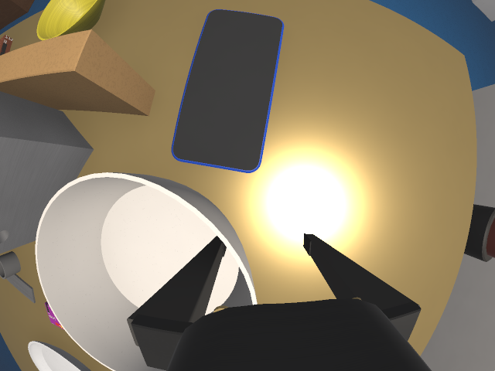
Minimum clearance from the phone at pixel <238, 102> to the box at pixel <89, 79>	1.2 in
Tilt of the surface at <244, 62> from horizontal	0 degrees
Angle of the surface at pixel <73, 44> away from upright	90 degrees
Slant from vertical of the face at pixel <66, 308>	2 degrees
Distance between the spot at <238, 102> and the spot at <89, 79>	4.5 in
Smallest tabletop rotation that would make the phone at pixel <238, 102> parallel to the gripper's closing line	80 degrees
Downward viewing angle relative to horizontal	86 degrees
